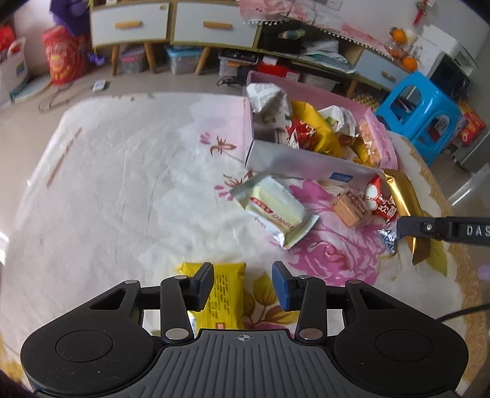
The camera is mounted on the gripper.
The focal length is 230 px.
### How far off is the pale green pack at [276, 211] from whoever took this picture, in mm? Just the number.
237

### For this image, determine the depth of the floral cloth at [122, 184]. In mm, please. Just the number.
230

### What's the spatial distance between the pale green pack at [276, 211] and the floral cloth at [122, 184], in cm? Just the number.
17.3

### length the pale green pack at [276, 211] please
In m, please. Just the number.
0.086

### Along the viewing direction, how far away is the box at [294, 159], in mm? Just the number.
255

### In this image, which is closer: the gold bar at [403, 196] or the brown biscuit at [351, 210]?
gold bar

